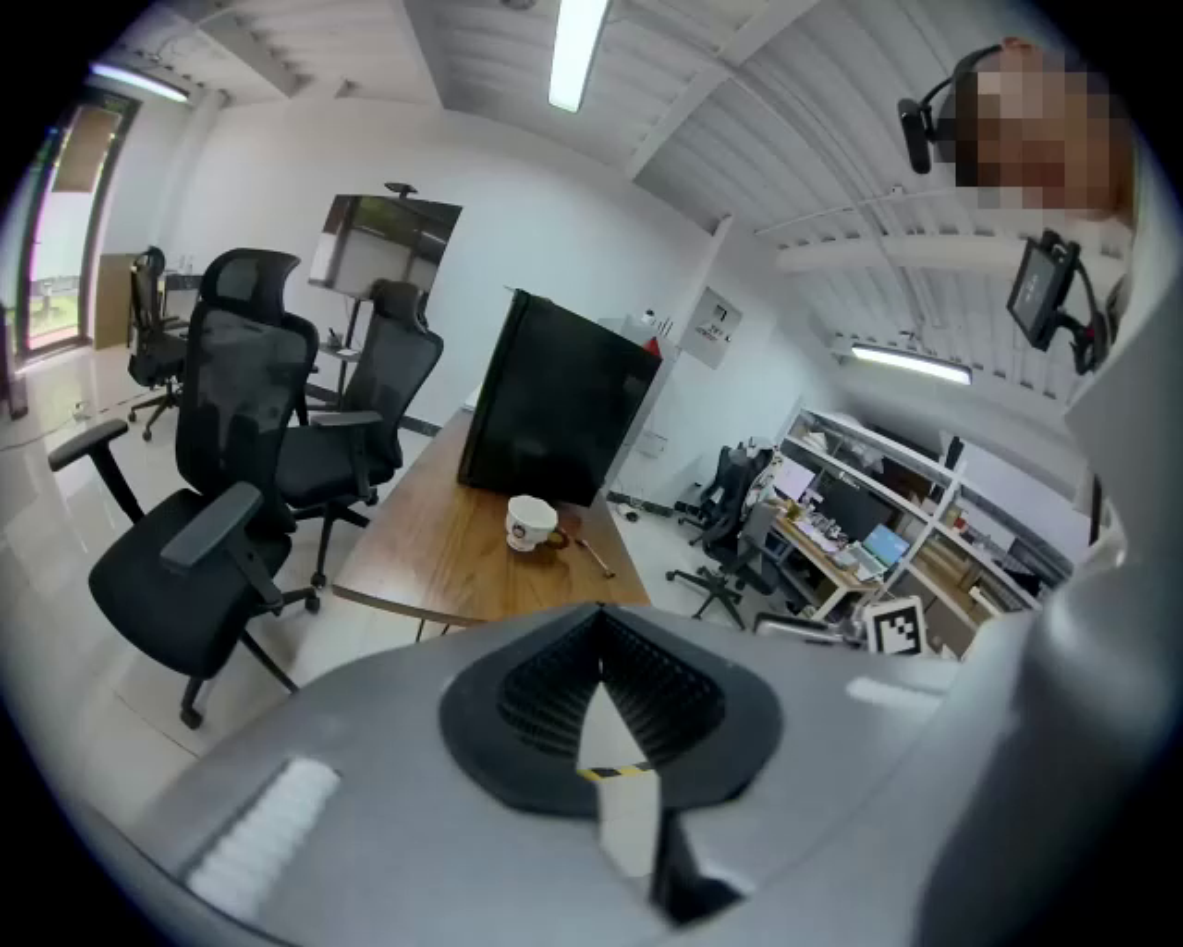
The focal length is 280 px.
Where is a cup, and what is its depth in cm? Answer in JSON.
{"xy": [527, 531], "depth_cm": 52.2}
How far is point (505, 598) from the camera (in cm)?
44.0
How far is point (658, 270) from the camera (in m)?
2.047
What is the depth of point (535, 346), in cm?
56.7
